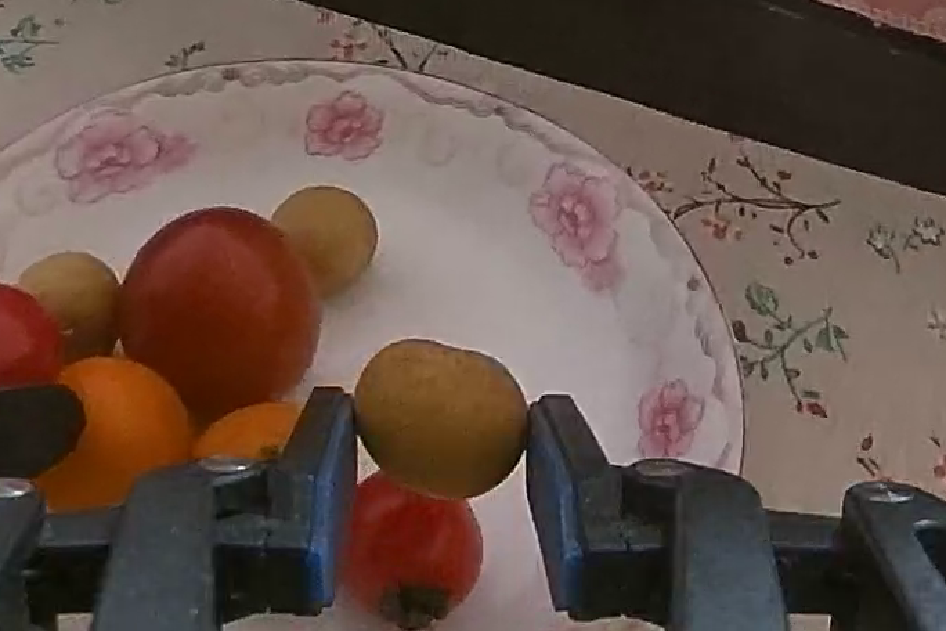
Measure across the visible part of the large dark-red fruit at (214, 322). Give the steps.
Physical size ≈ 3.7 cm
Edges: (163, 377), (289, 243)
Apparent size = √((289 − 163)² + (377 − 243)²) = 184 px
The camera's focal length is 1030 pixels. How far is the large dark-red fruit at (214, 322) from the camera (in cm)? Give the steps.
Depth = focal length × physical size ÷ apparent size = 1030 × 3.7 ÷ 184 = 20.7 cm
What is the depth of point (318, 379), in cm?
22.5
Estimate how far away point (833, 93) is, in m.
0.275
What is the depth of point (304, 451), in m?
0.115
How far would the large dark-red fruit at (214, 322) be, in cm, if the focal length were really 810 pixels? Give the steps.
Depth = focal length × physical size ÷ apparent size = 810 × 3.7 ÷ 184 = 16.3 cm
